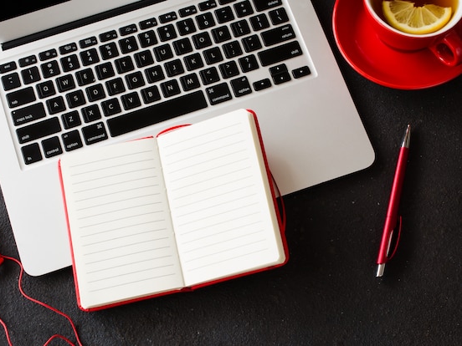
What's the z-distance of the open notebook at [171, 211] from the camera (cm)? -> 73.1 centimeters.
From this vantage point, how far off is the spacebar key at [156, 114] (cm)? -> 77.2 centimeters.
How far is the open notebook at [171, 211] to the pen clip at [397, 240] (cm)? -> 21.1 centimeters.
More than 100 centimeters between the camera and the lined notebook page at [220, 199]? (yes/no) -> No.
Q: distance between the lined notebook page at [220, 199] and the shift key at [38, 130] (cm)? -> 18.4 centimeters.
how far between the red pen at [393, 207] and the spacebar key at [156, 114]
(Unit: cm) -> 23.3 centimeters.
